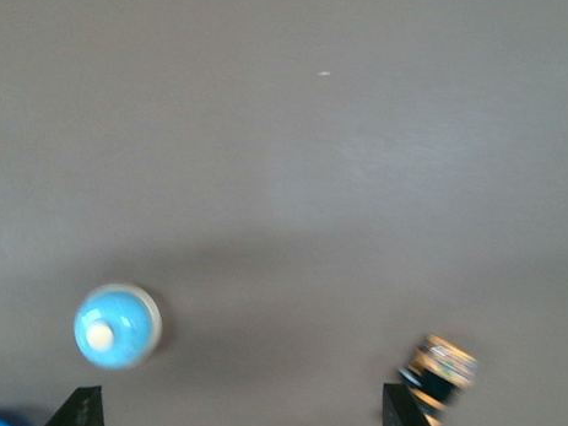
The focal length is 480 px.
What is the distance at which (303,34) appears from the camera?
0.369 m

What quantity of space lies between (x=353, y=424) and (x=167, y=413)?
0.150 m

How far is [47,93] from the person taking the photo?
0.383m

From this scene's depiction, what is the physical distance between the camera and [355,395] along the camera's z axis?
1.215ft

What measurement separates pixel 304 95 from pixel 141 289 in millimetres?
202

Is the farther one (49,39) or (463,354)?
(49,39)

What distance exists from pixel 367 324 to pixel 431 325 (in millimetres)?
49

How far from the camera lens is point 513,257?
36.2 centimetres

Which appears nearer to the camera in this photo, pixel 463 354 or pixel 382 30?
pixel 463 354

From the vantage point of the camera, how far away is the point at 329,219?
0.370 meters

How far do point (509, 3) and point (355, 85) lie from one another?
5.10 inches

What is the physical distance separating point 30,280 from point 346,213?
266 mm

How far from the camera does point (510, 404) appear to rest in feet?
1.191

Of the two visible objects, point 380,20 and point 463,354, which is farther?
point 380,20

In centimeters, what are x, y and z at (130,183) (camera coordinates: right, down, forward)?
(-12.4, -2.4, 38.0)

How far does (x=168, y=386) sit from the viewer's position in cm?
38.0

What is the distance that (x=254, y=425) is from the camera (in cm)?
37.6

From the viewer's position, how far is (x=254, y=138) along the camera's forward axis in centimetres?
37.3

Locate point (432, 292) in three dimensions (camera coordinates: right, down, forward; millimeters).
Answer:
(114, 61, 366)

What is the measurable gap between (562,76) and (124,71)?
0.337 metres

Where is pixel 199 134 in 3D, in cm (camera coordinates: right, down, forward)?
(-6.7, -6.2, 37.6)
